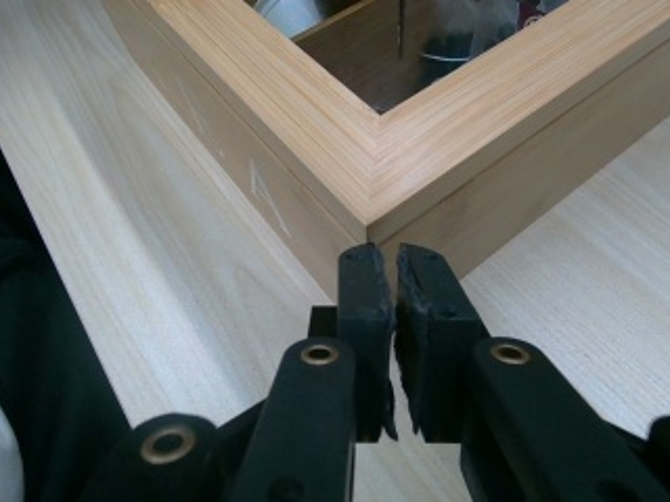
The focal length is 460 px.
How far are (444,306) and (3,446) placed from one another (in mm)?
224

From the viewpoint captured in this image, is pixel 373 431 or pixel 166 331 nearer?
pixel 373 431

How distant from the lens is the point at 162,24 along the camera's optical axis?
15.1cm

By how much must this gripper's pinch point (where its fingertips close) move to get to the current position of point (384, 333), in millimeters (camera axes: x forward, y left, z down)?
(-38, 4, 5)

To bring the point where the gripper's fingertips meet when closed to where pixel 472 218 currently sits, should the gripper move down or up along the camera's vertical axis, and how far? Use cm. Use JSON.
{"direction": "up", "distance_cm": 1.8}

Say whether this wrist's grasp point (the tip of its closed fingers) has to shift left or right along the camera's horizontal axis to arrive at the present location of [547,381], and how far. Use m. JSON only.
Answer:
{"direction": "right", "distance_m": 0.018}

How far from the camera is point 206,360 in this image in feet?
0.586

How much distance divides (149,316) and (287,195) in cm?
9.1

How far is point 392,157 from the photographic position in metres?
0.108

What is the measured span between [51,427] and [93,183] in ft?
0.410

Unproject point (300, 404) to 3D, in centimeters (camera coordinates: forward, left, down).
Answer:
(6.0, 0.5, 2.0)

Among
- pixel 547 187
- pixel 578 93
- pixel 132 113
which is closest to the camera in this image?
pixel 578 93

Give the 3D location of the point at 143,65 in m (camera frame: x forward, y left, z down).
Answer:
(0.253, 0.106, -0.102)

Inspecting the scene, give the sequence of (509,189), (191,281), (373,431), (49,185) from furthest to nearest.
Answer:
(49,185) > (191,281) > (509,189) > (373,431)

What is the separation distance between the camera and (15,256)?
0.256 meters

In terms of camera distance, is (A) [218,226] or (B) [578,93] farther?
(A) [218,226]

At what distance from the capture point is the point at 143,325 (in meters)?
0.189

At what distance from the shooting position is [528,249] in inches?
7.45

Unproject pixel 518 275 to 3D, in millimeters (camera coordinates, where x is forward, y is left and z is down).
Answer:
(184, -75, 10)

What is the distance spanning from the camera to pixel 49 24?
0.983 feet

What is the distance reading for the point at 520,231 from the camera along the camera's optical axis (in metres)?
0.191

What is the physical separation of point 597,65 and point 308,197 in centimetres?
8.4

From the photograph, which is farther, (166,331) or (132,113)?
(132,113)

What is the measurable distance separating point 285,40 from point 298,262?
0.092m

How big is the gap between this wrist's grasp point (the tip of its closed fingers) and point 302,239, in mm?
58

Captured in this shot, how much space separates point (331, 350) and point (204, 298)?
0.132 metres

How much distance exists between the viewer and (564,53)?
0.121 meters
